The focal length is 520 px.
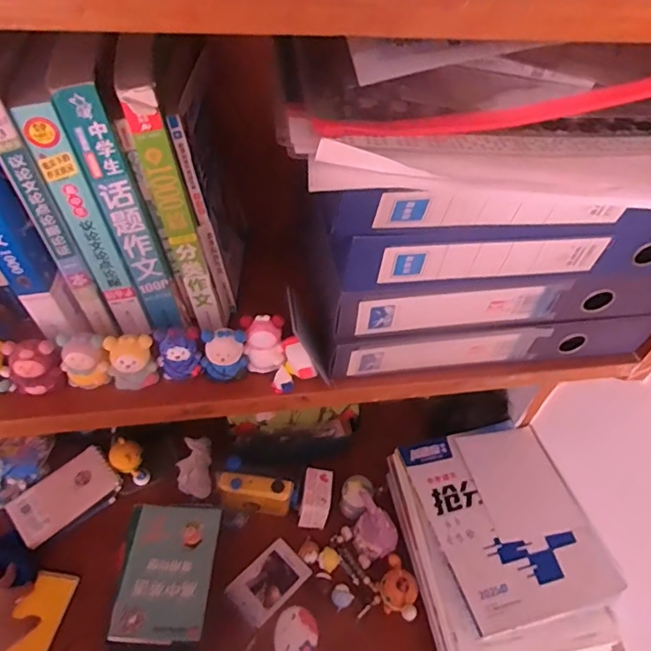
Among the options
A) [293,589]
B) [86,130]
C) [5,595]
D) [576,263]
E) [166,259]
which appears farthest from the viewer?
[293,589]

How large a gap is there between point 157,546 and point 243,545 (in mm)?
133

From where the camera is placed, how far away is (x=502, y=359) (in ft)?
1.626

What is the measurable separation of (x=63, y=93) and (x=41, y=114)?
0.077 feet

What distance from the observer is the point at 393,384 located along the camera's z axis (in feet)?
1.612

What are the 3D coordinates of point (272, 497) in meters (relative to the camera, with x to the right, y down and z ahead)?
(-0.073, 0.235, 0.709)

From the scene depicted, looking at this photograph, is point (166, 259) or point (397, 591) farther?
point (397, 591)

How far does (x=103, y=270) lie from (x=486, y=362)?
0.353 m

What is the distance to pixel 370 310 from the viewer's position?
419 mm

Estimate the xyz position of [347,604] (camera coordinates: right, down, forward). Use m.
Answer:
(0.028, 0.358, 0.667)

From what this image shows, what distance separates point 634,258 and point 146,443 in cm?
69.5

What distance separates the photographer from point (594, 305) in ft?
1.511

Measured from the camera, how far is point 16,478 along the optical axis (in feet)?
2.355

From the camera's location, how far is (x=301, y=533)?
2.392 ft

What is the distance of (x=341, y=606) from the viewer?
662 millimetres

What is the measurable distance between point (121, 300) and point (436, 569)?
1.631 feet

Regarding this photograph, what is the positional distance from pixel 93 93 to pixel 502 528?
2.102 feet

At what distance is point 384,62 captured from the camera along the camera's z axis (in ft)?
1.043

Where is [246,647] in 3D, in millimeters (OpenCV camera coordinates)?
(-98, 401, 647)

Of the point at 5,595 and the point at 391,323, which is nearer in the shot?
the point at 391,323

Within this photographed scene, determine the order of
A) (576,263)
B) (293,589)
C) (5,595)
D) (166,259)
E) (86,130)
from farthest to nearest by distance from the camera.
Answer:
(293,589) > (5,595) > (166,259) > (576,263) > (86,130)

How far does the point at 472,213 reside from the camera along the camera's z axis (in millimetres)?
348
